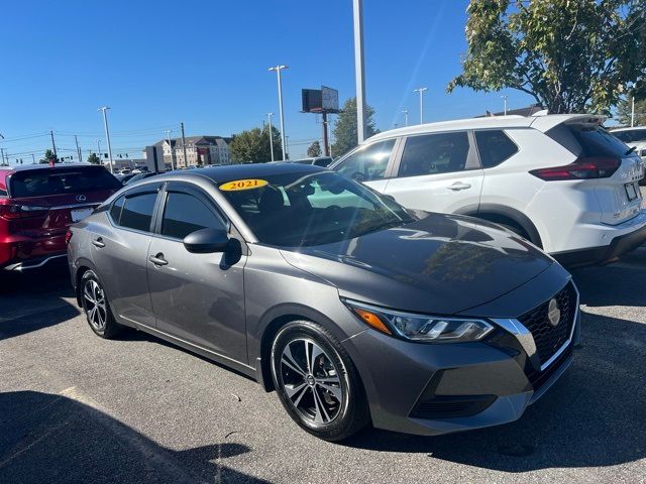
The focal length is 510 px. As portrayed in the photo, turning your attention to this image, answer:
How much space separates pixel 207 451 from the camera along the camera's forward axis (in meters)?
2.92

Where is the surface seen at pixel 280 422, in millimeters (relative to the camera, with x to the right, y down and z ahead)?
(-269, 1135, 3168)

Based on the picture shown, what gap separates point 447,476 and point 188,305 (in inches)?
81.7

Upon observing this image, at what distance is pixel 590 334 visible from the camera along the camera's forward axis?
4.11 m

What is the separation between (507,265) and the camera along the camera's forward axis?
2.99m

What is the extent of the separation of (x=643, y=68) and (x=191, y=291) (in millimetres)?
8576

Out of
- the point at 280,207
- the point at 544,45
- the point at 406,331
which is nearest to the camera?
the point at 406,331

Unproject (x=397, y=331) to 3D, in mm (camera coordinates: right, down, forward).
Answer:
(373, 449, 2543)

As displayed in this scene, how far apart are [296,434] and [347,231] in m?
1.39

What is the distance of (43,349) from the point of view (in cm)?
479

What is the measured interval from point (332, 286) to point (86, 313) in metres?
3.45

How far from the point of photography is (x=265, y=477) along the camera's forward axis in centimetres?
264

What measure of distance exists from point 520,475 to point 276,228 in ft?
6.76

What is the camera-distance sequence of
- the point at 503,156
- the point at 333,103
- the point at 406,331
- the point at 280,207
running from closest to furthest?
the point at 406,331 → the point at 280,207 → the point at 503,156 → the point at 333,103

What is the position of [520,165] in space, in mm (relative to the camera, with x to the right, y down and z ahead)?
(1889, -729, 4840)

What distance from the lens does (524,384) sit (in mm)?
2537

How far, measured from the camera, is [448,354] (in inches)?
96.4

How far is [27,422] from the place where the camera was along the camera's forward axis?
11.2ft

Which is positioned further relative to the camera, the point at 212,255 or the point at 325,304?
the point at 212,255

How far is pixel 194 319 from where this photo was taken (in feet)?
11.9

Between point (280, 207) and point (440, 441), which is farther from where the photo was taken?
point (280, 207)

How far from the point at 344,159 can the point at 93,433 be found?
423 cm

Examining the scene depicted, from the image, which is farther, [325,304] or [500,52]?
[500,52]
